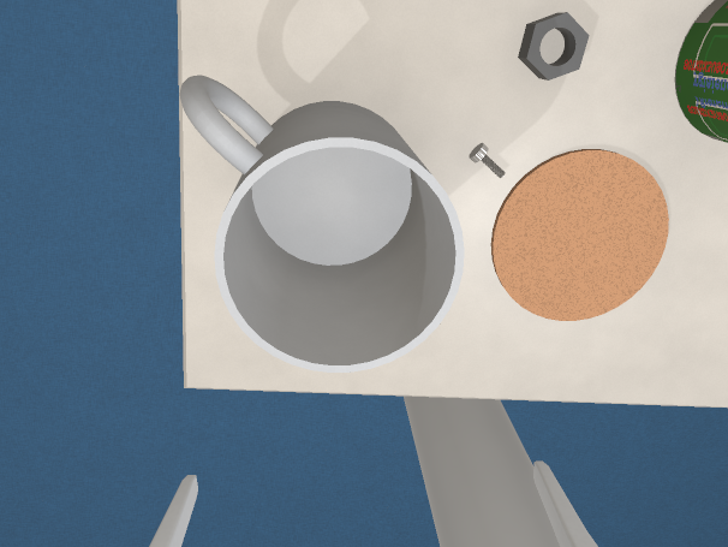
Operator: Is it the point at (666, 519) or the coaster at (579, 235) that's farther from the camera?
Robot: The point at (666, 519).
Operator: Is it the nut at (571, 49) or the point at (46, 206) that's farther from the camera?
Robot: The point at (46, 206).
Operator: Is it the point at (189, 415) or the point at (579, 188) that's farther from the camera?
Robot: The point at (189, 415).
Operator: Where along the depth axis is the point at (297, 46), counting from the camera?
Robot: It's about 29.1 cm away.
